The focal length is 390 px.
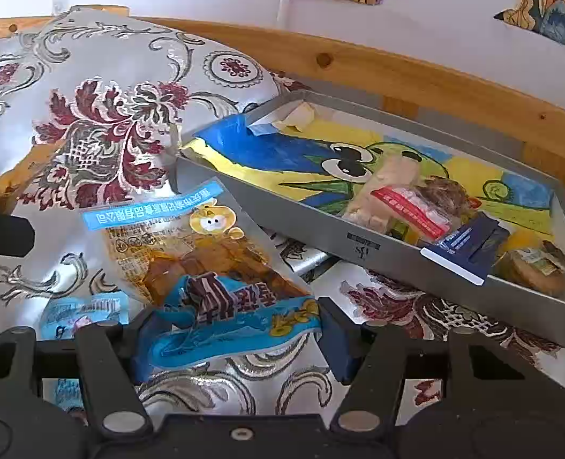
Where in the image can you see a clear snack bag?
(195, 264)

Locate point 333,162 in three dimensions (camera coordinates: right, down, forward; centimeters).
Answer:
(5.5, -7.0, 41.9)

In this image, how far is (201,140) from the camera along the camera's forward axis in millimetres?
347

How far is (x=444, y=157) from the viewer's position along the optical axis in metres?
0.448

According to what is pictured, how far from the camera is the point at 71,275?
0.916 ft

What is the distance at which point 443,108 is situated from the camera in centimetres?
45.0

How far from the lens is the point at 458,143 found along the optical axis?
17.58 inches

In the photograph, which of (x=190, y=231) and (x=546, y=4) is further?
(x=546, y=4)

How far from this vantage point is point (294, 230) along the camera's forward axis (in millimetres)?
299

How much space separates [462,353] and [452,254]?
0.605 feet

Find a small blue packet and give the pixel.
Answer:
(88,313)

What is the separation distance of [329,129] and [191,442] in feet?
1.521

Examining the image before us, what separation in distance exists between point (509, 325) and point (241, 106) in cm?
33.6

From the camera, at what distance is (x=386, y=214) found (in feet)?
0.923

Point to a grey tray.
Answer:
(388,248)

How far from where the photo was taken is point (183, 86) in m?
0.397

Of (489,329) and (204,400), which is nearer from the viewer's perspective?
(204,400)

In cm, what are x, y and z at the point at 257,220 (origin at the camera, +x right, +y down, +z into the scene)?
(-1.9, -0.7, 31.5)

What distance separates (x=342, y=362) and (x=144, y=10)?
0.732 m
